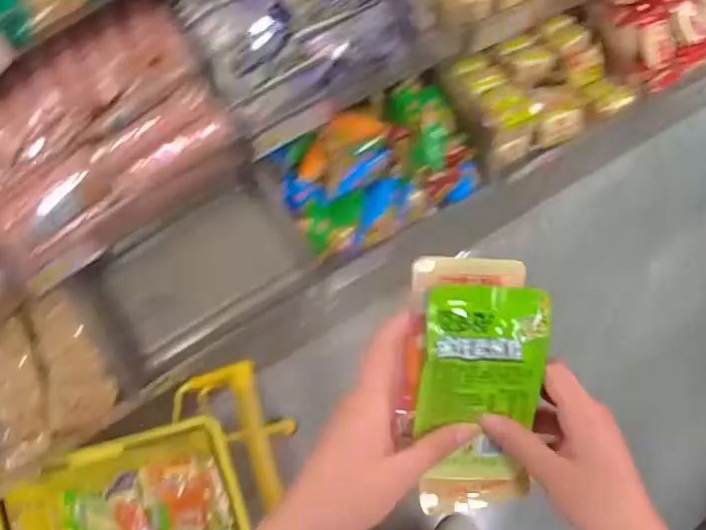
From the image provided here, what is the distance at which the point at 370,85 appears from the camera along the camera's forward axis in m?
0.72

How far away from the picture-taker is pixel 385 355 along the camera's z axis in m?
0.32

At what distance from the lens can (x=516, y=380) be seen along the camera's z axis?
1.045 ft

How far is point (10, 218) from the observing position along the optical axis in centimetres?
58.5

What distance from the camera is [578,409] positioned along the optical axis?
308 mm

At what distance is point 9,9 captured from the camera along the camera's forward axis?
0.50 meters

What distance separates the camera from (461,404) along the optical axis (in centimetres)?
32.8

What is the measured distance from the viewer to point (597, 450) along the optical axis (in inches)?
11.83

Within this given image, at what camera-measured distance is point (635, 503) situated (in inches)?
11.48

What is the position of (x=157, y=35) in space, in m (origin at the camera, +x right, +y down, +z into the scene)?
(-0.217, -0.255, 0.621)
